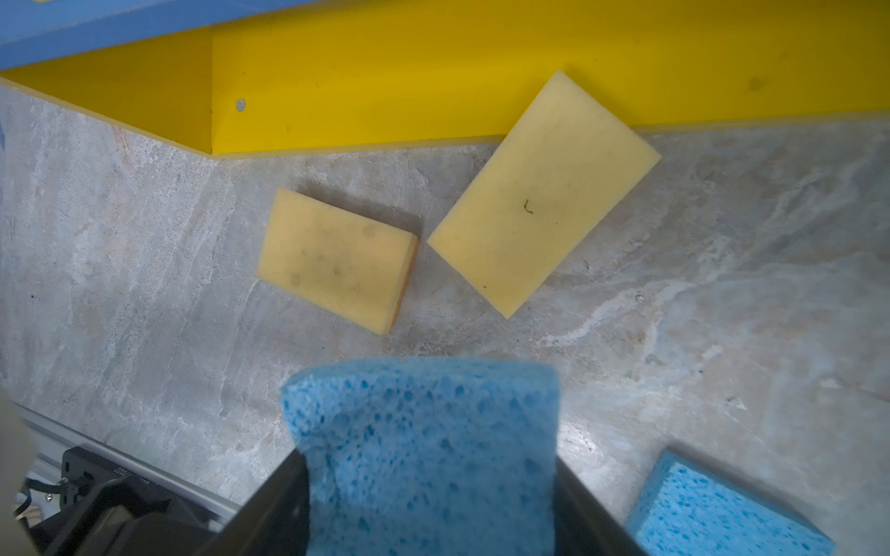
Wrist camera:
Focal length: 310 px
With the gripper opened to 2 inches, will the yellow sponge at x=570, y=161 fit between the fingers?
A. Yes
B. No
B
how far away is the light blue sponge at x=693, y=516 from the yellow sponge at x=570, y=161
A. 27.4 inches
B. 7.8 inches
C. 4.2 inches
D. 14.6 inches
B
